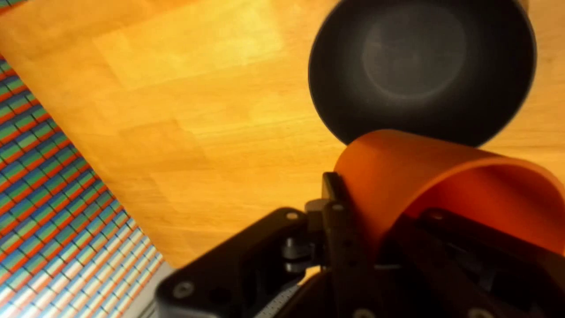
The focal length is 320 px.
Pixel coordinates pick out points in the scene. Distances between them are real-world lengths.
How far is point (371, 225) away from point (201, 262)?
2.28 inches

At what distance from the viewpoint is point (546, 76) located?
28.8cm

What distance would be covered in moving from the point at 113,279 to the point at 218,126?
1.666ft

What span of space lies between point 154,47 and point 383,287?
42.2 cm

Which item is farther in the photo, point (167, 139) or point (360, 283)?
point (167, 139)

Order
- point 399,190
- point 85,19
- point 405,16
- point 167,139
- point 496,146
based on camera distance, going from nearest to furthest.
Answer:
1. point 399,190
2. point 405,16
3. point 496,146
4. point 85,19
5. point 167,139

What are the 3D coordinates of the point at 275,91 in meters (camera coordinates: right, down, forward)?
(-0.011, -0.084, 0.395)

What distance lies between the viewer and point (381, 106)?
350 mm

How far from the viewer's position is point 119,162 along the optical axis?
0.615 meters

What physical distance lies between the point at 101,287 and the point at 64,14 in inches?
21.95

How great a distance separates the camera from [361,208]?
12.5cm

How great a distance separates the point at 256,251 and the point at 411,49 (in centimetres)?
28.3

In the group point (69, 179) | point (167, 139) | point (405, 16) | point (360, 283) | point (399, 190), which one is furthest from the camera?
point (69, 179)

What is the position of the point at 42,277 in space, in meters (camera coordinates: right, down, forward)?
(-0.459, 0.222, 0.616)

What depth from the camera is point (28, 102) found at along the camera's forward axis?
59.5 cm

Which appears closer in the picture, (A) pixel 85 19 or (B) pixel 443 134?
(B) pixel 443 134

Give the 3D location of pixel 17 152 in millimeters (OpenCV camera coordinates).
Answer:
(-482, -15, 586)

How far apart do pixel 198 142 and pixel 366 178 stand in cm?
40.6

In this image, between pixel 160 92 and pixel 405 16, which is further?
pixel 160 92

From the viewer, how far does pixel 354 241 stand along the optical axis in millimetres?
98

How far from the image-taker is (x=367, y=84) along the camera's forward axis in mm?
344

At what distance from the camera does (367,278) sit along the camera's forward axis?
8.1 cm

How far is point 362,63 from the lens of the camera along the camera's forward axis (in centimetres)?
33.4
